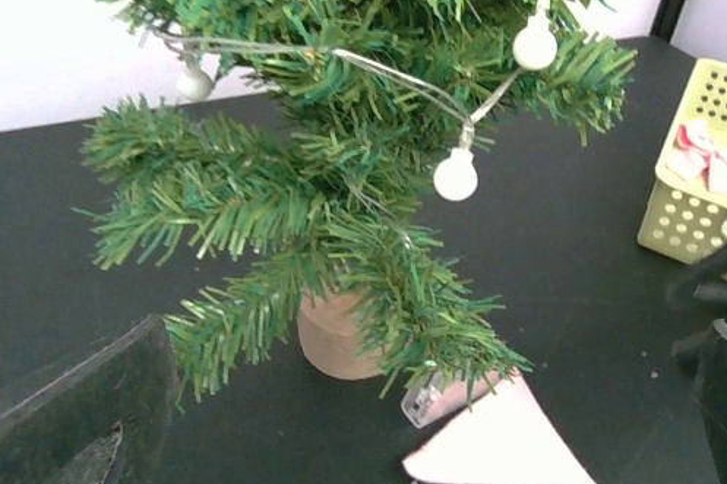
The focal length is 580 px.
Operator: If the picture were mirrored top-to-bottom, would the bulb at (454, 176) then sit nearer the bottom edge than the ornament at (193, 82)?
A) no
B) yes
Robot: A)
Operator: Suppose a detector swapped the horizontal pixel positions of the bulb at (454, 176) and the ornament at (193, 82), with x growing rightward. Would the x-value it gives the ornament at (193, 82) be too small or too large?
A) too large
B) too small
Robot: A)
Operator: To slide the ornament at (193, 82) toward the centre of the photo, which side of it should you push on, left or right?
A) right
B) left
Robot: B)
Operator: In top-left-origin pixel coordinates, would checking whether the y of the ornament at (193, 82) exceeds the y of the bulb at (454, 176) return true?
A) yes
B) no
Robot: B)
